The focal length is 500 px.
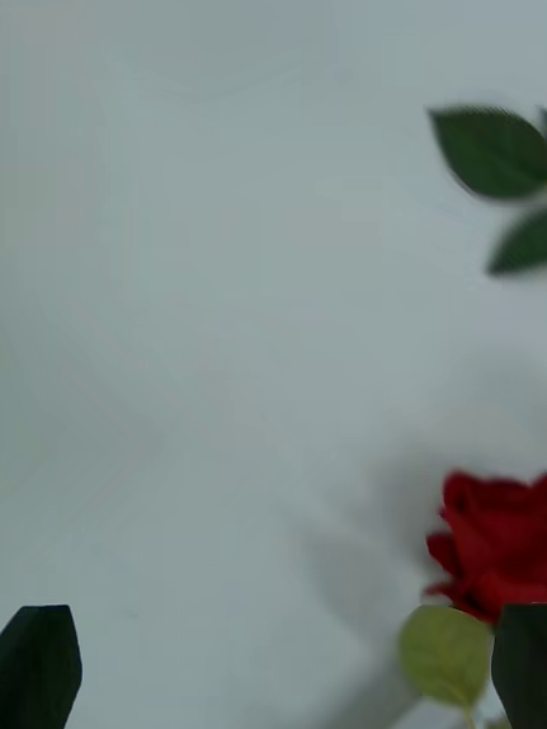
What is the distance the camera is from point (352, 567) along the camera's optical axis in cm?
29.2

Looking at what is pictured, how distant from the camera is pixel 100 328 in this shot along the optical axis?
306mm

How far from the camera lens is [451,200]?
0.935ft

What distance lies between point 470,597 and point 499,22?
1.029ft

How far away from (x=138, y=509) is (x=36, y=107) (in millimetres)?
257

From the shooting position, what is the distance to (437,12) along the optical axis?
0.285 m

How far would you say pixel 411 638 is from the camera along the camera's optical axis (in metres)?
0.239

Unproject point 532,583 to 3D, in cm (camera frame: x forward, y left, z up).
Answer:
(23.0, -12.1, -10.3)

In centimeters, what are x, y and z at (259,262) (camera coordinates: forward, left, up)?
(29.6, 0.8, 6.0)

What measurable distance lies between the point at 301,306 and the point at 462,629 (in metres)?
0.187

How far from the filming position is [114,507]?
30.6cm

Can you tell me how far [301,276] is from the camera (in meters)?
0.293

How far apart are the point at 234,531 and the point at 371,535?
0.267 ft

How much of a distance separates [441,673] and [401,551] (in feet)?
0.218

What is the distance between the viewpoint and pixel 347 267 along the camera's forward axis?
291 millimetres

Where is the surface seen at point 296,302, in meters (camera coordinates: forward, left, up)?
(0.294, -0.013, 0.036)

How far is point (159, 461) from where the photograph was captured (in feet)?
0.993

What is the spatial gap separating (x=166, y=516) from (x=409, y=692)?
0.178 meters
